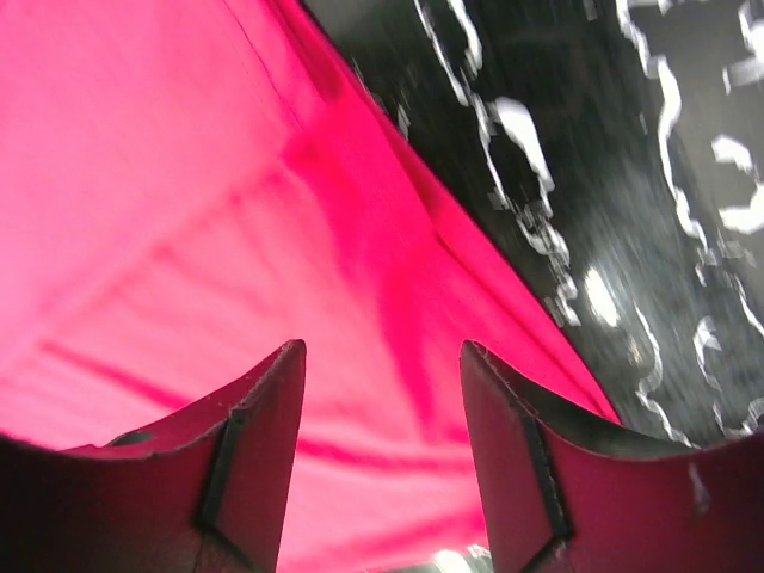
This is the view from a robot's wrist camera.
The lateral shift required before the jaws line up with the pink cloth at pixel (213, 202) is 7.2 cm to the left.
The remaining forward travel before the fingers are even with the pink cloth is 7.5 cm.
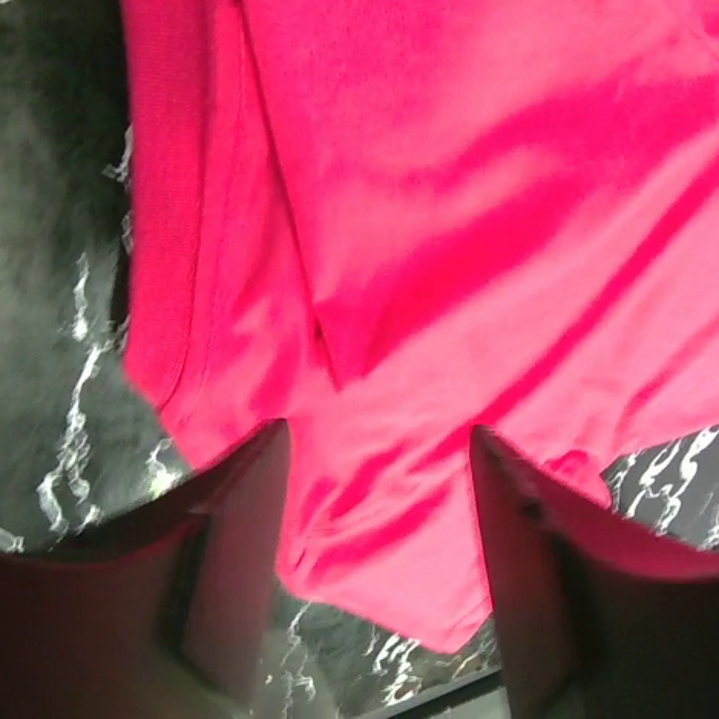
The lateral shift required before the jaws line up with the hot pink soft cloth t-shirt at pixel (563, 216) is 6.9 cm to the right.
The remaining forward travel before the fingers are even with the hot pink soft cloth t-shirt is 10.8 cm.
